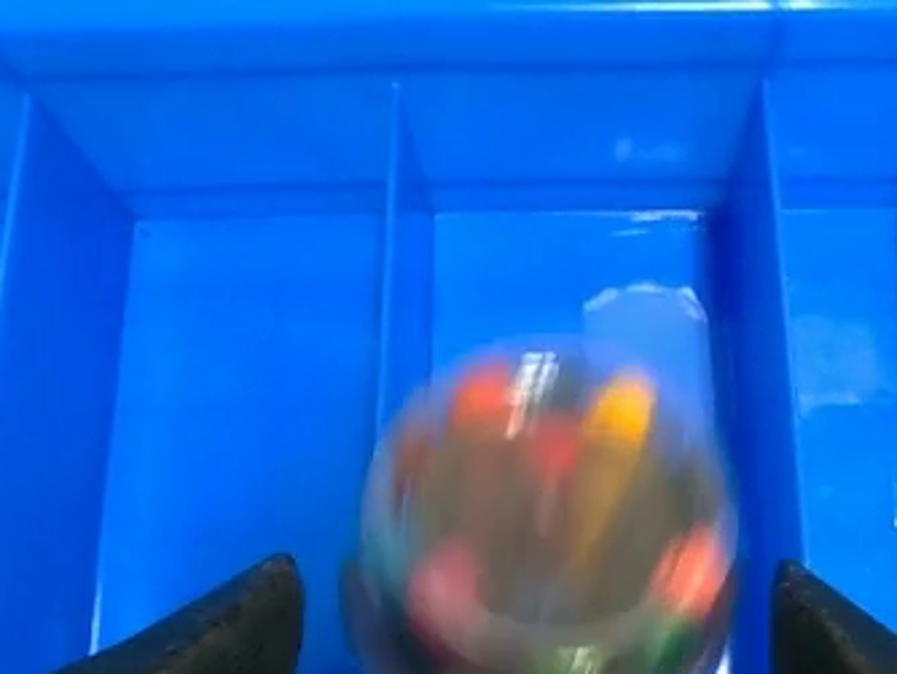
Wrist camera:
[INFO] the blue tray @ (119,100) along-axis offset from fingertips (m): 0.13
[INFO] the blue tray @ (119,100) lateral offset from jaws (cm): left 10
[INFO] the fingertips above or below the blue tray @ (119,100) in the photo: below
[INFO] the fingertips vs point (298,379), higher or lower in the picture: lower
